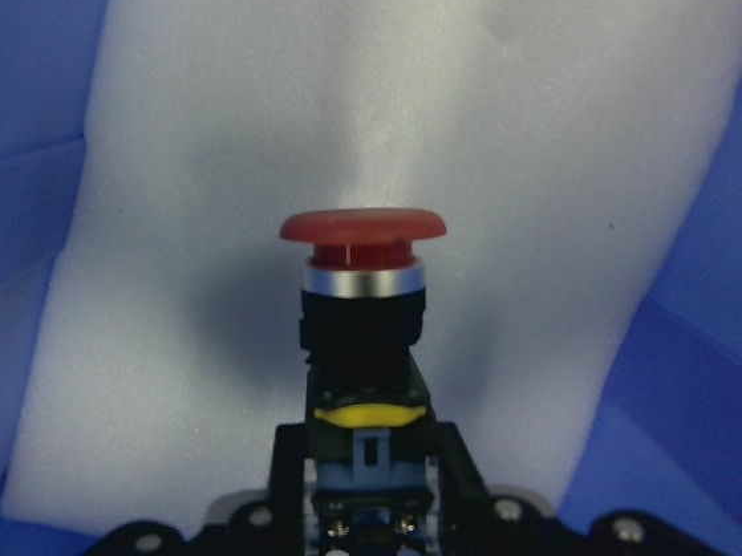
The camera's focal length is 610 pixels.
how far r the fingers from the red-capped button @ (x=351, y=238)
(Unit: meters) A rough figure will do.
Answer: 0.06 meters
